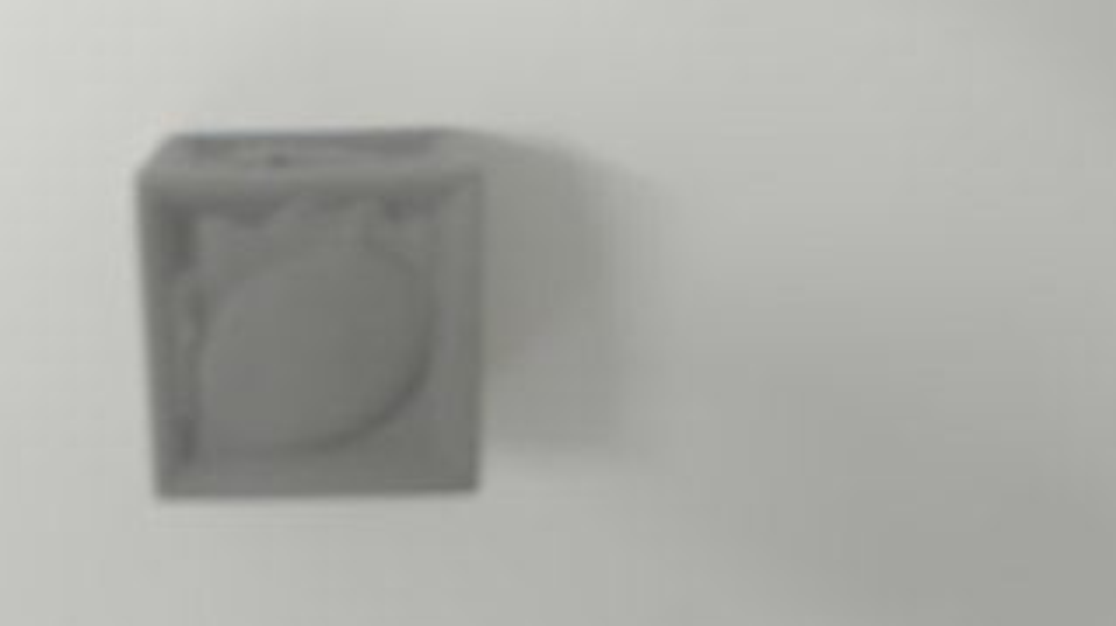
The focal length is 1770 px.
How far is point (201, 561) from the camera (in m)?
0.348
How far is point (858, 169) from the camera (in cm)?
32.6
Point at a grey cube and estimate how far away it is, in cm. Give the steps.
Location: (309, 257)
Opposite edges: (148, 313), (481, 313)
Size in pixels = 481 - 148 = 333 px
Real size ≈ 5.3 cm
Distance from the camera = focal length · real size / size in pixels = 1770 · 5.3 / 333 = 28.2 cm
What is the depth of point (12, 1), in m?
0.318
